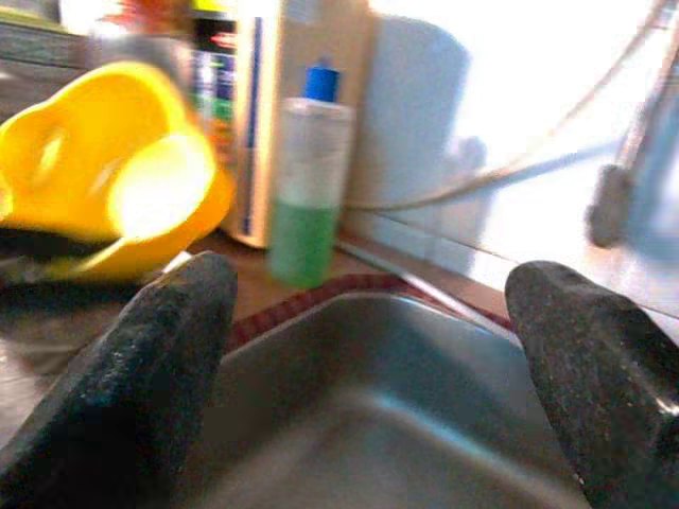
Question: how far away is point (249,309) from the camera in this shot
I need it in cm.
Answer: around 36.4 centimetres

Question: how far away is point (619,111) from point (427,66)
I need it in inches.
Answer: around 7.8 inches

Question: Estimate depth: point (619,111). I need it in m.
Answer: around 0.379 metres

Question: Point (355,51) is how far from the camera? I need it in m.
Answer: around 0.472 metres

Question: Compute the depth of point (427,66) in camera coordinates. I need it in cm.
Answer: around 47.7 centimetres

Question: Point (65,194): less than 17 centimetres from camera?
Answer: nope

